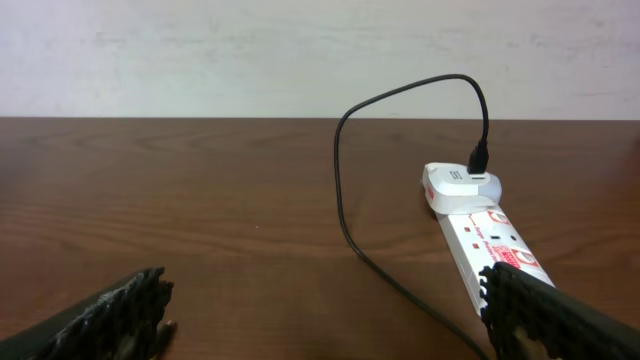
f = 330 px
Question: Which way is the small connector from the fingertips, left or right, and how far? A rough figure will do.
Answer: 16 cm to the right

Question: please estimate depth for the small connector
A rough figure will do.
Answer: 33 cm

